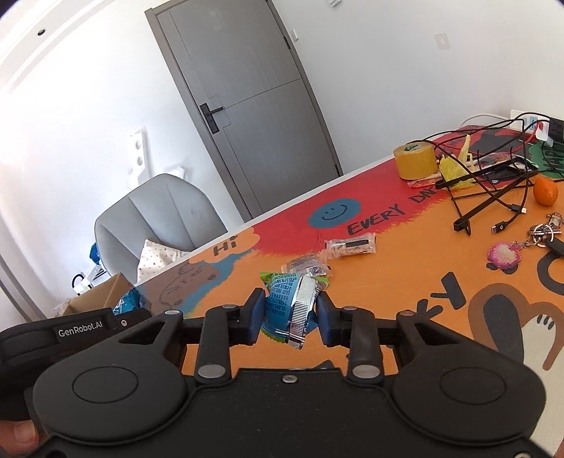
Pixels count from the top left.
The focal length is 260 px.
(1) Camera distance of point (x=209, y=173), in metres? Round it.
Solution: 1.8 meters
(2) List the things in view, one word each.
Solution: gripper, packet, table, tape, cables, keys, wrapper, chair, door, box
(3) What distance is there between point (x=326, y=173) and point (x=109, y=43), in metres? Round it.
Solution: 2.0 meters
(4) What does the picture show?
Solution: A black robotic gripper holds a small blue, green and white packet above a colourful orange and red table.
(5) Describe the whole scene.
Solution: A black gripper holds a small shiny packet over a table with a bright orange, red and blue printed surface. Tape, black cables, keys, wrappers and an orange round object lie on the table. Behind it are a grey chair, a grey door and white walls.
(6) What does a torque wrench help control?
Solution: How tightly a bolt is turned
